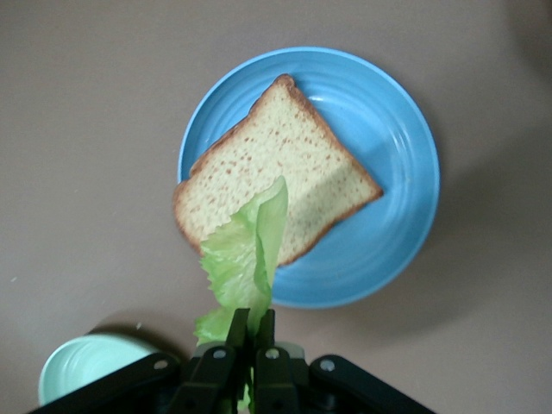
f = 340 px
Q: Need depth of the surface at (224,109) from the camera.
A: 26.2 centimeters.
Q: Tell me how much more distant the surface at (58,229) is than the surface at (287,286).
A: 6.9 centimeters.
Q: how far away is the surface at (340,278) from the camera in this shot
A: 27.6 centimeters.
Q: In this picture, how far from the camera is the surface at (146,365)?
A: 10.9 centimeters.
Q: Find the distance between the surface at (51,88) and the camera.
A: 31.5 centimeters.
